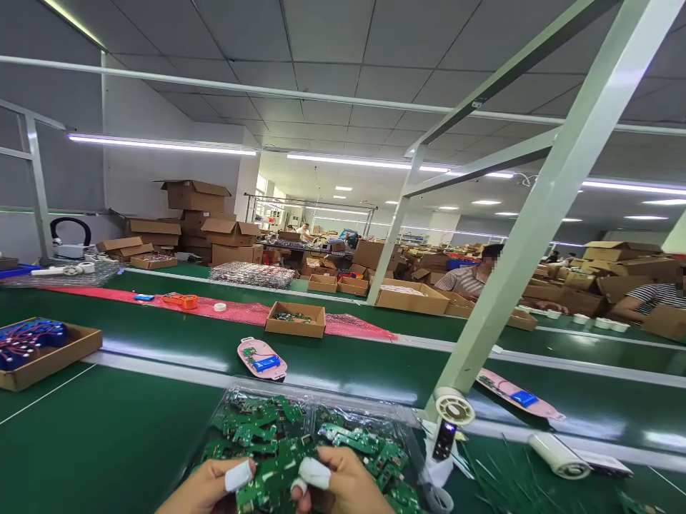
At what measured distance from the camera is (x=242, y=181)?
342.9cm

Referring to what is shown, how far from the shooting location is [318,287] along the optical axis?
139.6 cm

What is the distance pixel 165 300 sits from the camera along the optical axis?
2.763 ft

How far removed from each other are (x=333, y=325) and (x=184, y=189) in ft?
9.53

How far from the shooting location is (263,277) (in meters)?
1.27

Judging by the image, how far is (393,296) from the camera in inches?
50.00

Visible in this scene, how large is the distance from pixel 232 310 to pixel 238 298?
42.0cm

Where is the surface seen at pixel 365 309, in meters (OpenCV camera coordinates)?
(0.112, 0.381, 1.271)

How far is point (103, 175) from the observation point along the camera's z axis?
1.90 metres

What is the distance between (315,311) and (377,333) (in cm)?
26.9

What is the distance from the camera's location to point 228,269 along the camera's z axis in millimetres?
1311

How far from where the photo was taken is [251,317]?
33.72 inches

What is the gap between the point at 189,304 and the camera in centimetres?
82.6

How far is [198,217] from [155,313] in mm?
2427

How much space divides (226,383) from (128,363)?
27.8 centimetres

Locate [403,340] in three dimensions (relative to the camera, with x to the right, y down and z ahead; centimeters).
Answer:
(22.5, 42.8, 92.8)

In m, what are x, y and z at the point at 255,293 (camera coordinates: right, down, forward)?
(-0.517, 0.291, 1.253)

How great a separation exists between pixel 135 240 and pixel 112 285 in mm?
549
